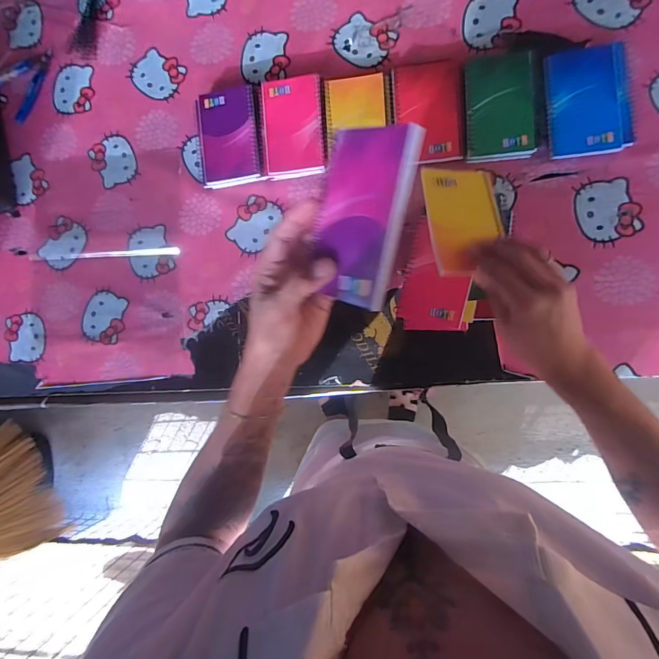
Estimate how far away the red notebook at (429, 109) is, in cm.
53.4
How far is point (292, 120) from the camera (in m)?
0.554
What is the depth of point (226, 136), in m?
0.571
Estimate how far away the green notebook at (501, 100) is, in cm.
52.6
